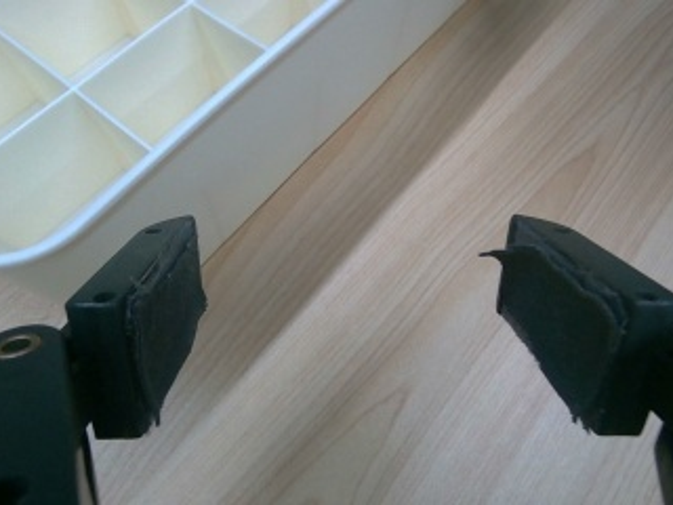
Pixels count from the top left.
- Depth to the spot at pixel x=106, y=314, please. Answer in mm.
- Roughly 68 mm from the viewpoint.
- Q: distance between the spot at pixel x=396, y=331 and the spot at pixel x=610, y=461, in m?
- Straight line: 0.085 m.
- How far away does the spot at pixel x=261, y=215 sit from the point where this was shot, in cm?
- About 19.4 cm from the camera.
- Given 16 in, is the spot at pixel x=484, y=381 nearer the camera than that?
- yes
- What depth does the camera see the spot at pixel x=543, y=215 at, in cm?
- Around 19.9 cm.
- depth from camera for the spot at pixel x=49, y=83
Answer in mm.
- It's 173 mm away.
